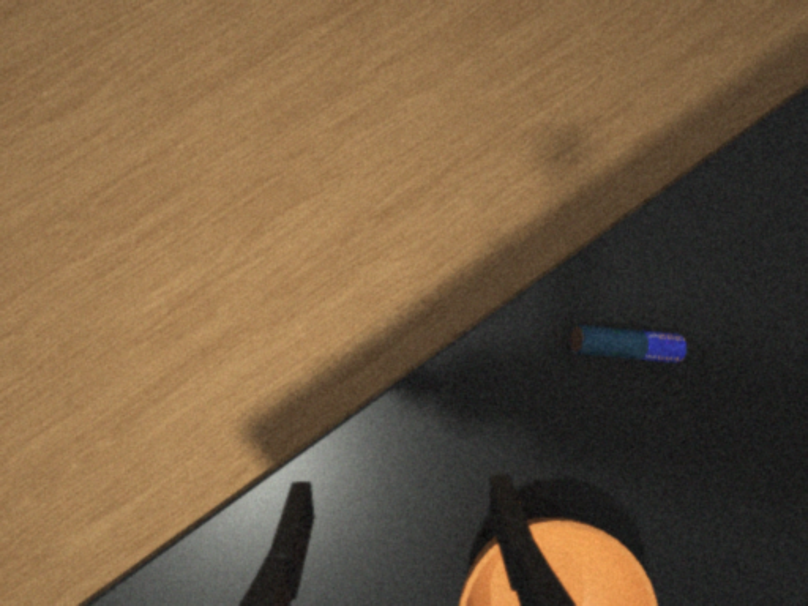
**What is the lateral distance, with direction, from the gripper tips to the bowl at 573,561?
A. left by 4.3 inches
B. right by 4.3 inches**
B. right by 4.3 inches

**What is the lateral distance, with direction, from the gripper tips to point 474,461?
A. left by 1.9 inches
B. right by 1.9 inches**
B. right by 1.9 inches

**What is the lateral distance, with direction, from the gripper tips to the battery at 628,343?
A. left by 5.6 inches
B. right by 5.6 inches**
B. right by 5.6 inches

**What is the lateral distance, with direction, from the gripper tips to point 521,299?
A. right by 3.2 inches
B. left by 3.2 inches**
A. right by 3.2 inches

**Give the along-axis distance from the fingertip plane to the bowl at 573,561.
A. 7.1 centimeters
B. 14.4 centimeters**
A. 7.1 centimeters

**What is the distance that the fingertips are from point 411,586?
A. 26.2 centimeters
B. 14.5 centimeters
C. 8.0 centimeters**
B. 14.5 centimeters

